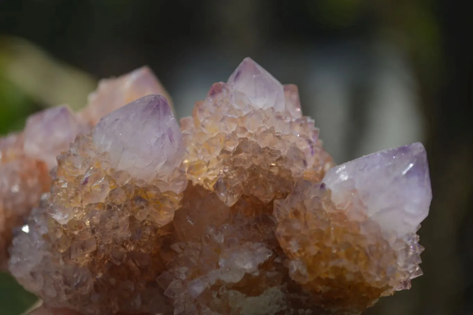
Question: Estimate the camera's range to the quartz crystal point at 357,228. No need to be exact.
Answer: 11 cm

